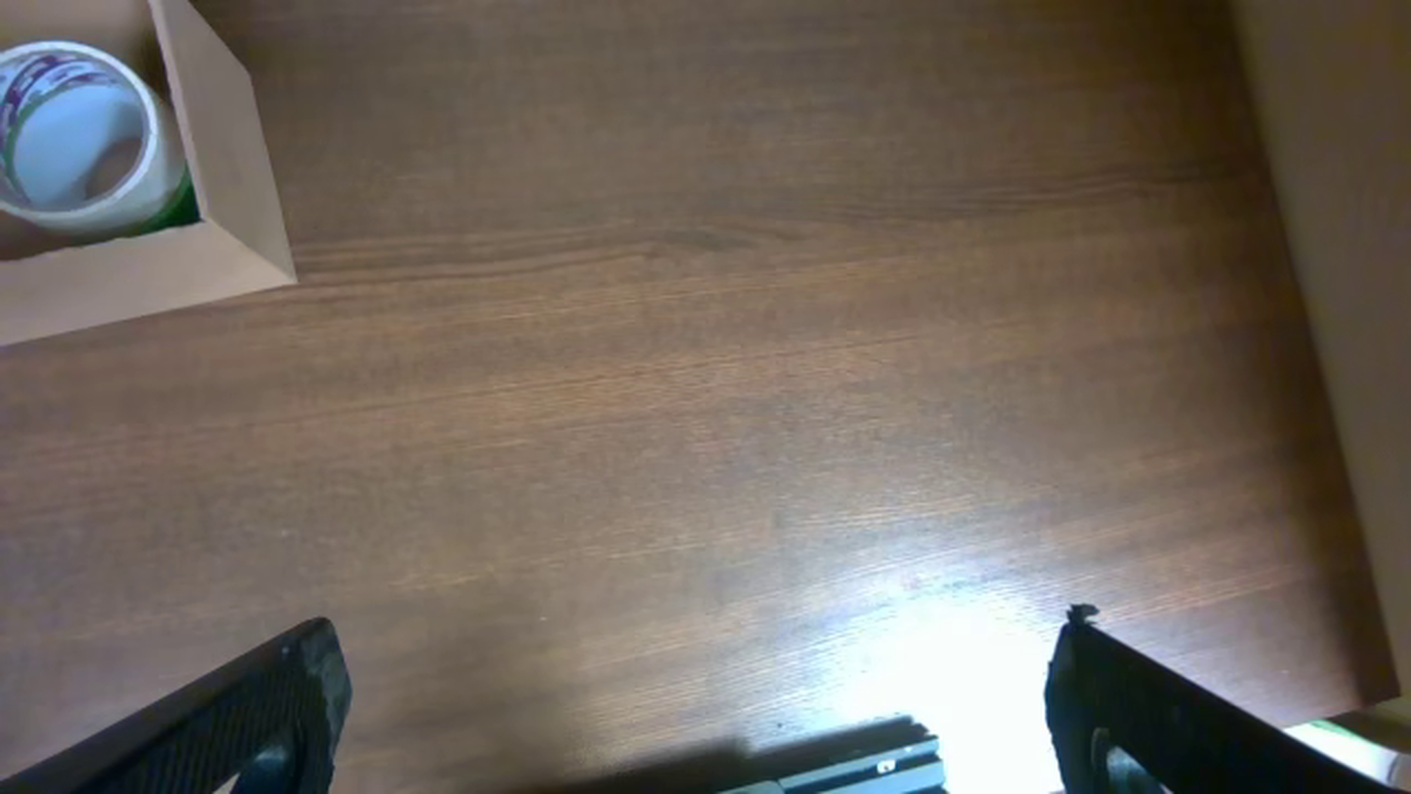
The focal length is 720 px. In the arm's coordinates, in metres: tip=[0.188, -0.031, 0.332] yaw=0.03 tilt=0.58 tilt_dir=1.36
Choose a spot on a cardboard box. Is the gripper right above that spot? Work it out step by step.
Cardboard box: pixel (91, 285)
Going straight down, the gripper lands at: (612, 529)
Gap right in the picture ≈ -0.259 m
Gap up in the picture ≈ 0.121 m
Picture right, in the arm's axes = (cos(yaw), sin(yaw)) = (cos(0.03), sin(0.03)) = (1.000, 0.030)
Picture up, in the arm's axes = (-sin(yaw), cos(yaw)) = (-0.030, 1.000)
Move = gap right · picture right + gap up · picture up = -0.259 · (1.000, 0.030) + 0.121 · (-0.030, 1.000) = (-0.263, 0.113) m
Target = tip + move = (0.188, -0.031) + (-0.263, 0.113) = (-0.075, 0.082) m
Distance to move = √((-0.263)² + 0.113²) = 0.286 m
Lined up (within 0.02 m)? 0.286 ≥ 0.02, so no
